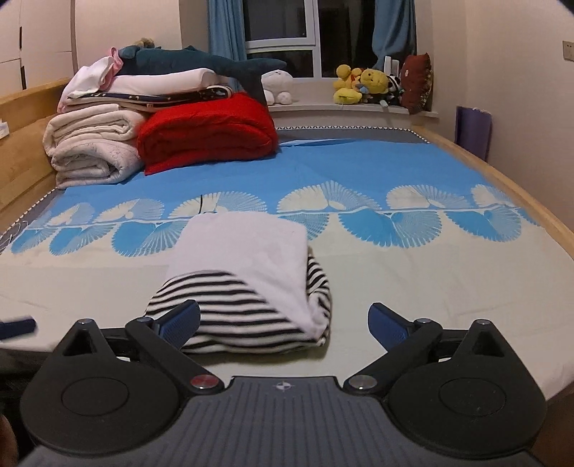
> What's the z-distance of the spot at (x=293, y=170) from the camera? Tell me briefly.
Depth: 88.6 cm.
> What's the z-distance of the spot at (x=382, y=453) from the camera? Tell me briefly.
Depth: 3.5 cm.
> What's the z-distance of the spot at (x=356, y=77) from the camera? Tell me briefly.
Depth: 137.0 cm.
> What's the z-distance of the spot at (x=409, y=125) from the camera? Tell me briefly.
Depth: 137.7 cm.
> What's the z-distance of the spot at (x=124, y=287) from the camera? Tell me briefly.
Depth: 45.8 cm.
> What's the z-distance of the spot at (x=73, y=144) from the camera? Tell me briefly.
Depth: 88.5 cm.
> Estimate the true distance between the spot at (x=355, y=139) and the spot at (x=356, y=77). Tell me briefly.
Close to 56.7 cm.
